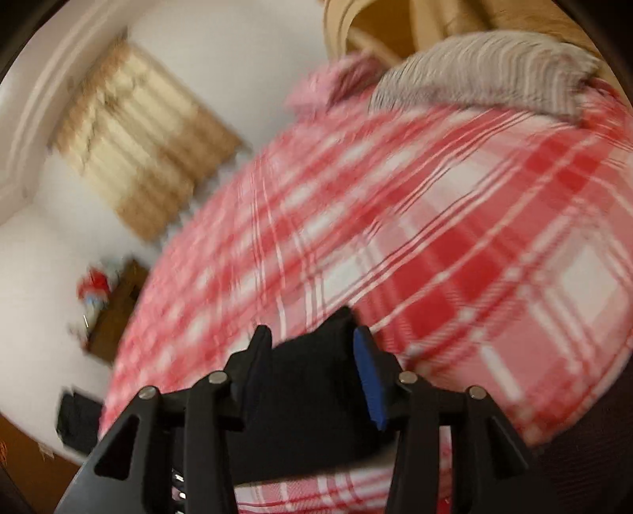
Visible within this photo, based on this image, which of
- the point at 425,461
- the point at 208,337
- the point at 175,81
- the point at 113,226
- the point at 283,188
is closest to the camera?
the point at 425,461

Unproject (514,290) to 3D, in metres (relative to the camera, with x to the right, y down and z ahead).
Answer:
(0.126, 0.014, 0.108)

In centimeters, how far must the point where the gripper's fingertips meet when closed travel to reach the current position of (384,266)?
11.2

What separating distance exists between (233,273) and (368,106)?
607 mm

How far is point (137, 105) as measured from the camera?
4.732ft

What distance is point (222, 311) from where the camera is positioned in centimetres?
44.3

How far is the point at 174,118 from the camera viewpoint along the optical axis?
1.648 meters

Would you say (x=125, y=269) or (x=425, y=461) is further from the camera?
(x=125, y=269)

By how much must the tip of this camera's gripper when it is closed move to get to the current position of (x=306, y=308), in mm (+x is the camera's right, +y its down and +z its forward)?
(-4, 7, 131)

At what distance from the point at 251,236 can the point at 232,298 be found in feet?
0.583

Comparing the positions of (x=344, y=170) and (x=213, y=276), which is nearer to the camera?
(x=344, y=170)

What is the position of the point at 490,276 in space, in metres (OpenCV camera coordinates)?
(0.119, 0.005, 0.126)

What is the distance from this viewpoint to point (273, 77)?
1.668 metres

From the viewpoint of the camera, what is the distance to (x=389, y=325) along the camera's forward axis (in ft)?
0.541

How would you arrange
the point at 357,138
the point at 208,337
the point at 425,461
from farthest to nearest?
1. the point at 357,138
2. the point at 208,337
3. the point at 425,461

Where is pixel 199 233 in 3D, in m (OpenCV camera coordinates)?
(-0.489, -0.158, 1.003)

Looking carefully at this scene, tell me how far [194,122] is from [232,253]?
6.334 ft

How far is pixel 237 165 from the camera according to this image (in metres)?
2.131

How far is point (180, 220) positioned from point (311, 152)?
2.159m

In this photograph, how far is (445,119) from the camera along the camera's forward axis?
32.2cm

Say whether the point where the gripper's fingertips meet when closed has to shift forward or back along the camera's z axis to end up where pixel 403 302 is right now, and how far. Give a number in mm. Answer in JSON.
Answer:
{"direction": "forward", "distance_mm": 41}

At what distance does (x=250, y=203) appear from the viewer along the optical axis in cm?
74.1

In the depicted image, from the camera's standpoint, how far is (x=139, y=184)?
1.897 meters

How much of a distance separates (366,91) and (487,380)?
3.433 feet

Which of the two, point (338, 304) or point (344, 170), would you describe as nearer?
point (338, 304)

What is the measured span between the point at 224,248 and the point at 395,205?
1.668ft

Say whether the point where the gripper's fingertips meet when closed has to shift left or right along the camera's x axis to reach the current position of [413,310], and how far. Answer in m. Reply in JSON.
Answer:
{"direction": "right", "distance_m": 0.073}
